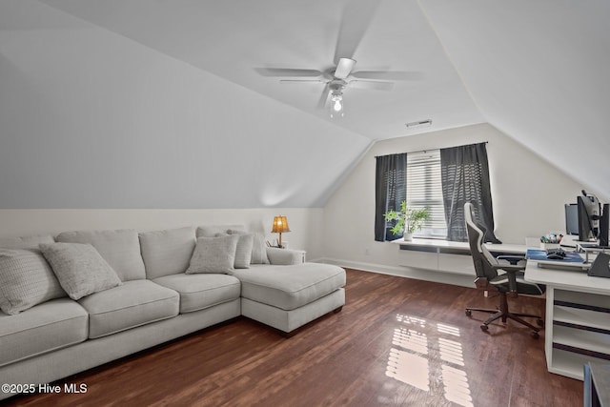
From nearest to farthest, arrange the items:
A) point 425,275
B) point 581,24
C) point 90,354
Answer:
point 581,24 < point 90,354 < point 425,275

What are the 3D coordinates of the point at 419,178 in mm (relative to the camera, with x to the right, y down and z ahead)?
(1963, -424, 4926)

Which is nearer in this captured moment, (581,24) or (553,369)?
(581,24)

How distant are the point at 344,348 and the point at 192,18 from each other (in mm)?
2746

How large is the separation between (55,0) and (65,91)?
0.70m

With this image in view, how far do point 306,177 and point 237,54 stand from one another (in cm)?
275

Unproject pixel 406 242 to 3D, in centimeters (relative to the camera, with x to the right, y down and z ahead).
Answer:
(163, 63, 463)

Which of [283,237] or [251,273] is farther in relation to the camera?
[283,237]

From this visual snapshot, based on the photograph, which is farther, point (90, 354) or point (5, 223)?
point (5, 223)

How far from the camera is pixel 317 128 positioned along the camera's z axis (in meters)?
4.11

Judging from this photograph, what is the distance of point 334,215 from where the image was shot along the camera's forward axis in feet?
19.7

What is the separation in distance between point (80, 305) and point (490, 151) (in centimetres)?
512

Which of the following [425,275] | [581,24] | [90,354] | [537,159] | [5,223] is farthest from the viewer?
[425,275]

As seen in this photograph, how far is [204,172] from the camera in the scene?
11.8ft

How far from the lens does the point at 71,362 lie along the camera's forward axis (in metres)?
1.98

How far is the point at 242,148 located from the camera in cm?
364

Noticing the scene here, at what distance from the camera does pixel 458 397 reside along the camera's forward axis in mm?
1854

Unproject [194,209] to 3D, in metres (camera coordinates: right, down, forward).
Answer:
(-1.53, 0.08, 4.00)

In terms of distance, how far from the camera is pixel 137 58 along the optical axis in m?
2.25

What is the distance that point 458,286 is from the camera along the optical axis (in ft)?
14.5

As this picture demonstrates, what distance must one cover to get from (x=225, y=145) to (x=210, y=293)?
67.5 inches

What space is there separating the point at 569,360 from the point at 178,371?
2.93m

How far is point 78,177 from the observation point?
278 centimetres
